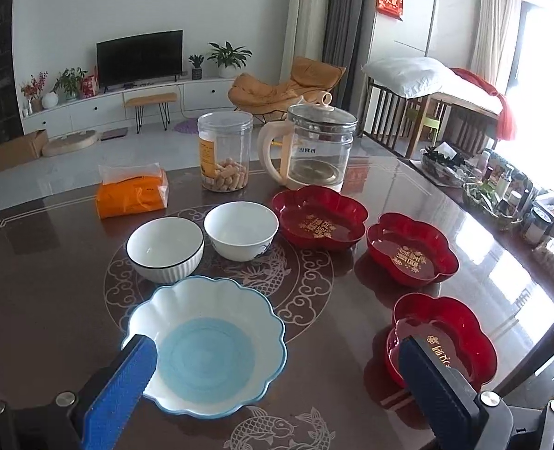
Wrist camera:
Checking: how far is the orange tissue pack near (133,195) from my camera right now?
(A) 7.5 cm (B) 14.2 cm (C) 26.8 cm (D) 50.6 cm
(D)
Checking: how far is the blue scalloped bowl near (206,344) from my camera right now?
(A) 7.4 cm (B) 11.9 cm (C) 31.2 cm (D) 19.3 cm
(C)
Checking: how far is the black-rimmed bowl near (165,251) from my camera right now?
(A) 40.9 cm (B) 87.4 cm
(A)
Checking: how far is pixel (496,129) from my camera right now?
(A) 211.0 cm (B) 100.8 cm
(A)
Checking: how far is pixel (232,50) from my camera right now?
(A) 71.2 cm (B) 132.4 cm (C) 38.3 cm (D) 246.2 cm
(D)
Checking: how far is pixel (286,331) from my camera right now?
(A) 34.9 cm (B) 50.1 cm (C) 71.7 cm
(A)
Where along the depth axis is pixel (206,152), counting from the camera?
(A) 214.9 cm (B) 55.2 cm (C) 28.0 cm (D) 109.0 cm
(B)
what depth is pixel (356,61) at
(A) 979.3 cm (B) 228.5 cm (C) 371.1 cm (D) 602.9 cm
(B)
